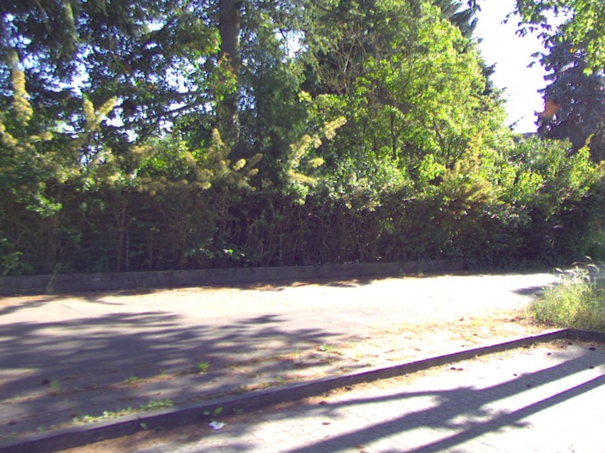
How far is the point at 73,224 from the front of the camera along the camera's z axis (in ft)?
33.4

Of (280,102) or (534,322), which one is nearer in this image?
(534,322)

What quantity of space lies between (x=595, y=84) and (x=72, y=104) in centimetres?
3166

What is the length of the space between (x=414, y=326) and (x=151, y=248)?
5.55m

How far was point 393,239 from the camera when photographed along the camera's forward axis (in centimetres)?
1346

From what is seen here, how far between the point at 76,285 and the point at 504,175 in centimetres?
1356

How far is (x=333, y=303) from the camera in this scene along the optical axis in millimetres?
8506

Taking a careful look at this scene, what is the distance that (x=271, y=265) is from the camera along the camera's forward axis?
1101cm

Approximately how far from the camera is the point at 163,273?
9.59 metres

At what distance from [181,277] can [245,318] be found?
2992 millimetres

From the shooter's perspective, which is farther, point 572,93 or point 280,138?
point 572,93

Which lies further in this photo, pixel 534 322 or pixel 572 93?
pixel 572 93

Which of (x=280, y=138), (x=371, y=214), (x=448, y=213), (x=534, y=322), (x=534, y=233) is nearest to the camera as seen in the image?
(x=534, y=322)

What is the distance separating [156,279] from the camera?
31.2 ft

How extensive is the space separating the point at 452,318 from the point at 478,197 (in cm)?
746

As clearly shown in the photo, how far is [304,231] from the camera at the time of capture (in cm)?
1180

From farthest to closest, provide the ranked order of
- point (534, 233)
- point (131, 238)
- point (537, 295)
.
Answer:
point (534, 233)
point (131, 238)
point (537, 295)

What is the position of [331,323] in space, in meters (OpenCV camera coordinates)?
(0.32, 1.07, 7.08)

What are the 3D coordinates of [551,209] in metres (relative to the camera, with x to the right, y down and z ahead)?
(6.60, -0.44, 16.52)

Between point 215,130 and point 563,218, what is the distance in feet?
34.1

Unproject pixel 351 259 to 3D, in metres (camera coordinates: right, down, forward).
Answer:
(1.02, 0.67, 12.91)

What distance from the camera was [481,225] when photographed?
49.4ft

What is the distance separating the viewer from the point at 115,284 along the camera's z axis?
355 inches
